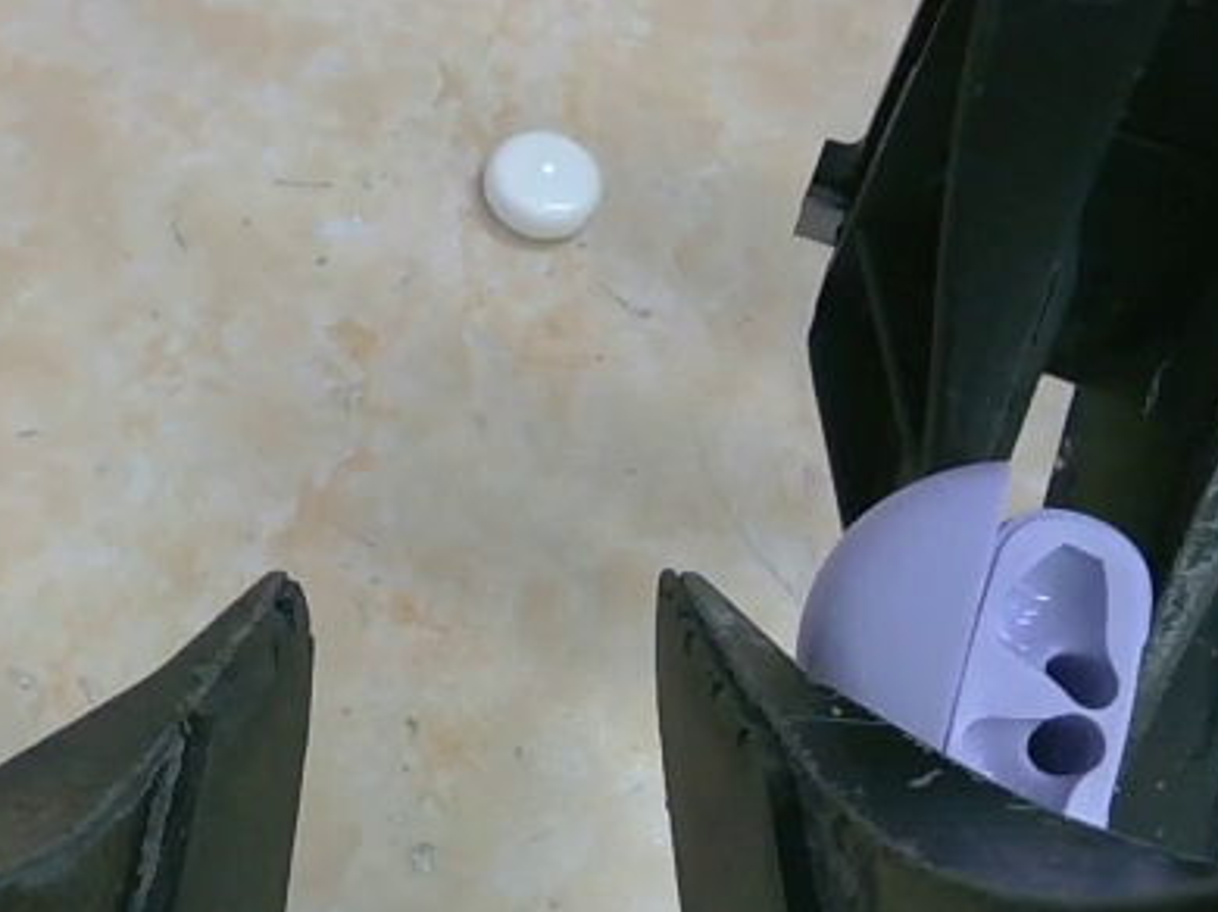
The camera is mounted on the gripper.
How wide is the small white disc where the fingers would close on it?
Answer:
1.9 inches
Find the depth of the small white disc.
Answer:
19.8 inches
